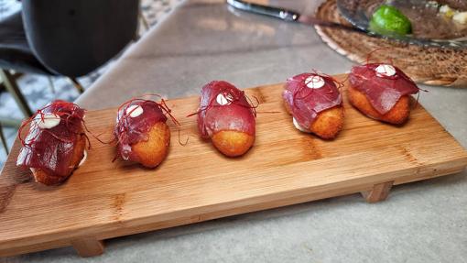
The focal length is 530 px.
<question>Which of the green lime or the small food appetizer located at (53, 142) is the shorter distance from the camera?
(a) the small food appetizer
(b) the green lime</question>
<answer>(a) the small food appetizer</answer>
<question>From where this photo was taken, how far away is the wooden board foot located at (88, 246)?
(a) 19.8 centimeters
(b) 10.9 centimeters
(c) 35.9 centimeters</question>
<answer>(c) 35.9 centimeters</answer>
<question>how far is it the wooden board foot located at (88, 246) to the small food appetizer located at (53, 142)
(a) 15.9 centimeters
(b) 33.6 centimeters
(c) 7.5 centimeters</question>
<answer>(c) 7.5 centimeters</answer>
<question>Is it the case that pixel (428, 31) is closer to the camera than pixel (97, 215)?
(a) No
(b) Yes</question>
<answer>(a) No</answer>
<question>What's the distance between the green lime located at (389, 21) and pixel (13, 204)?
(a) 39.5 centimeters
(b) 82.9 centimeters</question>
<answer>(a) 39.5 centimeters</answer>
<question>Tell me the distance from the viewpoint to pixel (460, 63).
(a) 35.3 centimeters
(b) 109.4 centimeters
(c) 51.5 centimeters
(d) 75.0 centimeters</question>
<answer>(c) 51.5 centimeters</answer>
<question>how far away is pixel (13, 204) from the camera in this shot
(a) 36.0 centimeters
(b) 76.3 centimeters</question>
<answer>(a) 36.0 centimeters</answer>
<question>Say how far pixel (460, 63) is from pixel (428, 31).
(a) 6.1 centimeters
(b) 3.0 centimeters</question>
<answer>(a) 6.1 centimeters</answer>
